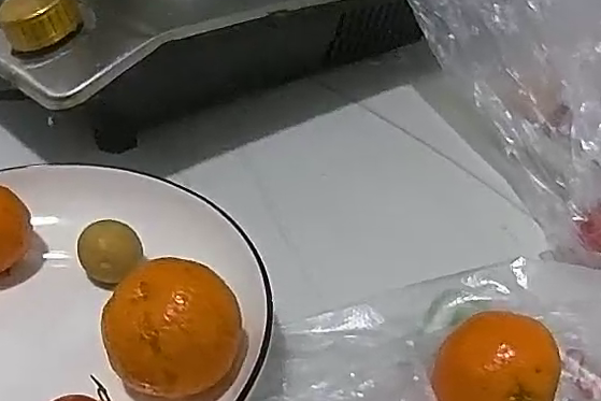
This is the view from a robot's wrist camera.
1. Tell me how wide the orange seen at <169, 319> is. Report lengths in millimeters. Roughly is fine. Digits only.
43
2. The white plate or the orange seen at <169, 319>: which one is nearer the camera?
orange
